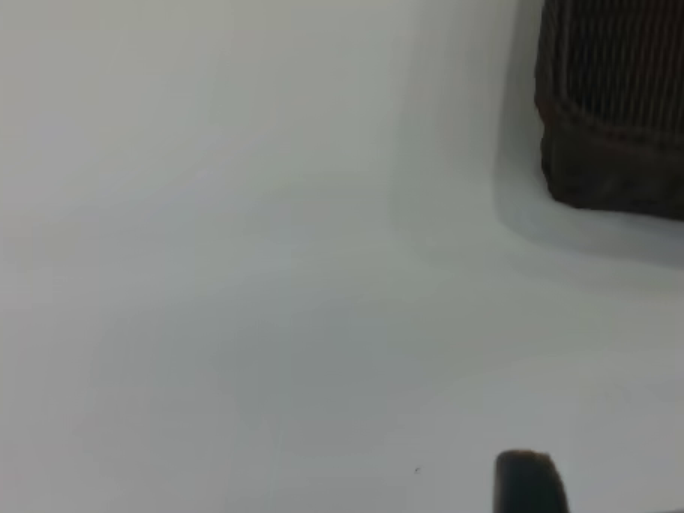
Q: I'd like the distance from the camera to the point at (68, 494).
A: around 481 mm
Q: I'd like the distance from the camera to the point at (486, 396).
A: around 501 mm
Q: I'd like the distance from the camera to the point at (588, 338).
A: around 516 mm
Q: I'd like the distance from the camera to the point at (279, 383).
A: around 507 mm
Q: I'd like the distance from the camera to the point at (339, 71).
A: around 609 mm
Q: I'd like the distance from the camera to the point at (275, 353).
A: around 515 mm
